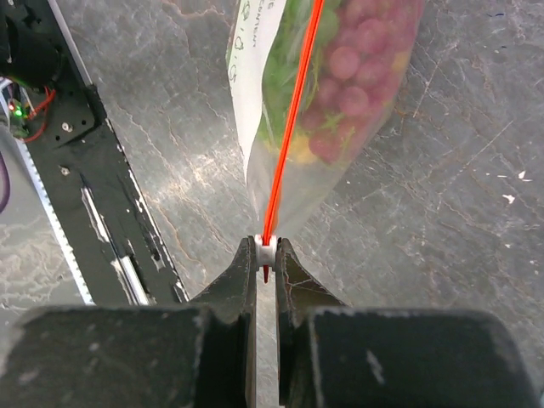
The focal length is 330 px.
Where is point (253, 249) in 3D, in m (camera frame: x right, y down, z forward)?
(-0.007, 0.017, 0.129)

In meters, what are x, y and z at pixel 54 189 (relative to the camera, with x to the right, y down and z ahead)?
(-0.268, -0.019, 0.406)

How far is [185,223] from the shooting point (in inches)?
14.93

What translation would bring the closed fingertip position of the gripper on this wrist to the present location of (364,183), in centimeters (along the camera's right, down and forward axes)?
(9.7, -4.0, 19.4)

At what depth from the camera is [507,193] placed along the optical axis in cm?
32.0

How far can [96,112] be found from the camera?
1.299 feet

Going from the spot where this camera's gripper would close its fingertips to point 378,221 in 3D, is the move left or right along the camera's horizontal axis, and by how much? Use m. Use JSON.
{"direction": "right", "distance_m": 0.112}

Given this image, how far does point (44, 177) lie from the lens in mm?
409

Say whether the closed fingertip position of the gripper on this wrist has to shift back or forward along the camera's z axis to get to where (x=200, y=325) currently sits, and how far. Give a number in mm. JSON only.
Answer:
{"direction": "back", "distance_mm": 116}

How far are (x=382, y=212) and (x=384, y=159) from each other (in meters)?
0.06

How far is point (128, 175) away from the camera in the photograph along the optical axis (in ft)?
1.28

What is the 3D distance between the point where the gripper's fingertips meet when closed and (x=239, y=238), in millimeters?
222

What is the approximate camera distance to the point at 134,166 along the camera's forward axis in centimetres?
38.9

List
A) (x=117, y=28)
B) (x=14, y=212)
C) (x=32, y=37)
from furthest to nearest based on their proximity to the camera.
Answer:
(x=14, y=212) → (x=117, y=28) → (x=32, y=37)

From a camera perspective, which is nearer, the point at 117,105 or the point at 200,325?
the point at 200,325

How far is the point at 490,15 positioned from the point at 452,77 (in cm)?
6.7

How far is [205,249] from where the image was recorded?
376mm

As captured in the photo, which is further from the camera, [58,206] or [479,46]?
[58,206]

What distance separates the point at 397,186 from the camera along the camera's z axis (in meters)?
0.34

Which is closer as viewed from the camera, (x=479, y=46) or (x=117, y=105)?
(x=479, y=46)

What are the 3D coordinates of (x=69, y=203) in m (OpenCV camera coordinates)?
(-0.248, -0.002, 0.403)

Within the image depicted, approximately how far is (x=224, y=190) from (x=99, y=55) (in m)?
0.23

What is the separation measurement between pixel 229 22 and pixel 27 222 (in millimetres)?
349

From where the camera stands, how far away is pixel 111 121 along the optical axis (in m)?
0.39

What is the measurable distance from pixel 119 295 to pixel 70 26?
33.2 cm

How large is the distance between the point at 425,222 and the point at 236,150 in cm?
21.2

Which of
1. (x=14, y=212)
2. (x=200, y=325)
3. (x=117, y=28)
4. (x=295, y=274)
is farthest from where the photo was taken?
(x=14, y=212)
